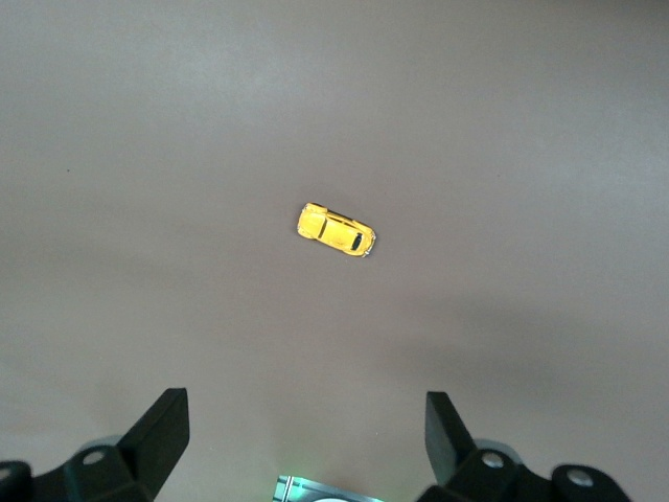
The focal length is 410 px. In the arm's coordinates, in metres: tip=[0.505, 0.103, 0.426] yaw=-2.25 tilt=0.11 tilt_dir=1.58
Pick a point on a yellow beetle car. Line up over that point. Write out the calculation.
Yellow beetle car: pixel (345, 234)
Spot straight below the gripper: (350, 242)
Offset right in the picture: about -0.007 m
Offset up in the picture: about 0.011 m
Picture right, in the arm's axes = (cos(yaw), sin(yaw)) = (cos(-2.25), sin(-2.25)) = (-0.628, -0.778)
Picture up, in the arm's axes = (-sin(yaw), cos(yaw)) = (0.778, -0.628)
Move = offset right * picture right + offset up * picture up = -0.007 * (-0.628, -0.778) + 0.011 * (0.778, -0.628) = (0.013, -0.001) m
Target = tip + move = (0.505, 0.103) + (0.013, -0.001) = (0.518, 0.102) m
Length of the move = sqrt(0.013^2 + (-0.001)^2) = 0.013 m
Lined up to begin with (within 0.02 m)? 0.013 < 0.02, so yes
